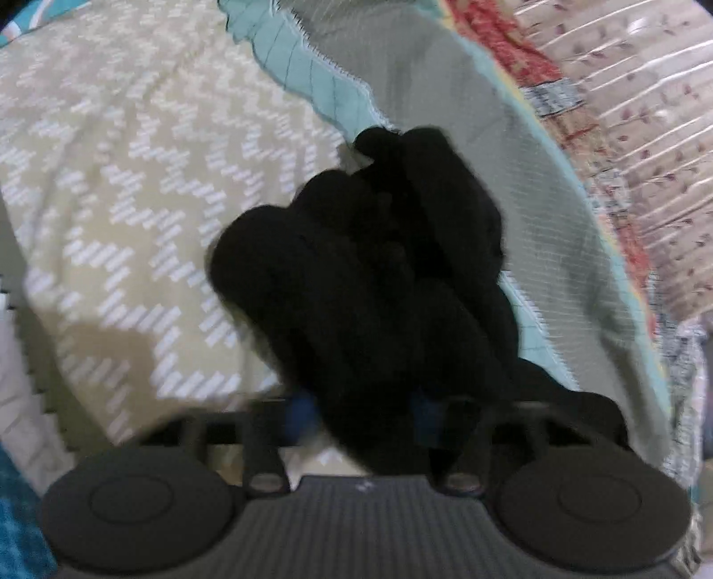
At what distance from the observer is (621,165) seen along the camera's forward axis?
2.783 ft

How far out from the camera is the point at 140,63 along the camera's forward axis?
0.16 meters

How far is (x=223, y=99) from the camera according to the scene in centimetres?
21.2

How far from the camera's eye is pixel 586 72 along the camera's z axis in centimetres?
69.1

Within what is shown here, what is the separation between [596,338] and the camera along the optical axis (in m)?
0.48

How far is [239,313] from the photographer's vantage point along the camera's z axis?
0.517 feet

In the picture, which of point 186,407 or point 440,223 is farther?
point 440,223

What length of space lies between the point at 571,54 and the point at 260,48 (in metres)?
1.02

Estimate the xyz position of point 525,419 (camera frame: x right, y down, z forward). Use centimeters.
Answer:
(4.5, 3.2, 8.1)

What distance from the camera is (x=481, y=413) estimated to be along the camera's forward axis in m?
0.09

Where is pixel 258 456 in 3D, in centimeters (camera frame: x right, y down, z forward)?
(-2.4, 3.5, 6.7)

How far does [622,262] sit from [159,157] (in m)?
0.70

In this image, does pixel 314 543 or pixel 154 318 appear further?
pixel 154 318

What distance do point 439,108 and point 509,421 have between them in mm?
417

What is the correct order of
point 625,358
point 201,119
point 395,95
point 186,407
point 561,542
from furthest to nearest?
point 625,358
point 395,95
point 201,119
point 186,407
point 561,542

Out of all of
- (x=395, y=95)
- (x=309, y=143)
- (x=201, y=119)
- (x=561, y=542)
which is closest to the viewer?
(x=561, y=542)

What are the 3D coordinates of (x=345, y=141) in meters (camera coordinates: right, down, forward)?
(-0.019, -0.146, 0.274)

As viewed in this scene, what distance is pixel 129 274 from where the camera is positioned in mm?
130

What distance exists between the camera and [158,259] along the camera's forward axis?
142 mm

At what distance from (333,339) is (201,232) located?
9.5 cm

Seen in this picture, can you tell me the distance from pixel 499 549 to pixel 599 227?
0.58 m

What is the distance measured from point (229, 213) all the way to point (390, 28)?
1.296 feet

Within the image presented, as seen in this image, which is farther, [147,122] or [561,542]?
[147,122]
